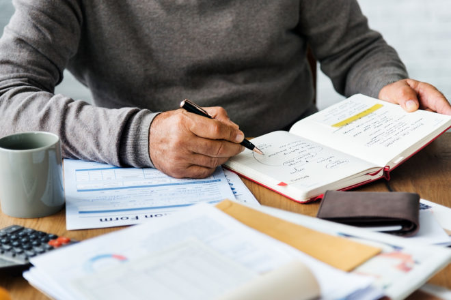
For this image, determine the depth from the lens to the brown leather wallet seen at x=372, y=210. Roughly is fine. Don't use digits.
seventy-eight centimetres
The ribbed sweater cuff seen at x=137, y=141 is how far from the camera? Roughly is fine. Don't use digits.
ninety-five centimetres
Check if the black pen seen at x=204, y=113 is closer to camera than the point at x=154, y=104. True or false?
true
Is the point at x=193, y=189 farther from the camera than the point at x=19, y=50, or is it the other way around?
the point at x=19, y=50
